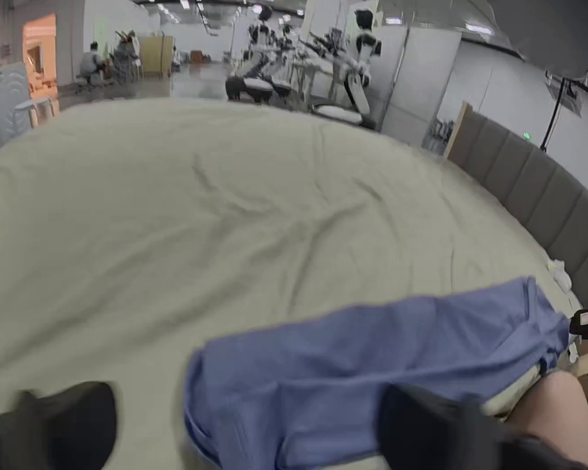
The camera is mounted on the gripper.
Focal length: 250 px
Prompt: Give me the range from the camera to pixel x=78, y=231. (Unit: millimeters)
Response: 209 mm

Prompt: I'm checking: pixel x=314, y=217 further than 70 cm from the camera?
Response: no

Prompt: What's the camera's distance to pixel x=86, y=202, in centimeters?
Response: 25.0 cm

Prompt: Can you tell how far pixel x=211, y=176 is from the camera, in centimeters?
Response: 36.3 cm

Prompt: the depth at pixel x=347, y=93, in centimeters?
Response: 266.7 cm

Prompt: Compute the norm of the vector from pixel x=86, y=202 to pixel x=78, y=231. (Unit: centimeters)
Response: 6.4 cm

